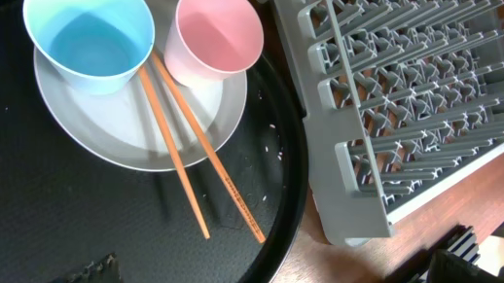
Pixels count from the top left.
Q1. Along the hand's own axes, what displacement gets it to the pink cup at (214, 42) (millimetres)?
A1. left: 62 millimetres, up: 36 millimetres, forward: 264 millimetres

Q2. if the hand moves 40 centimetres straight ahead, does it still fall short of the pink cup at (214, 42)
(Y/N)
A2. N

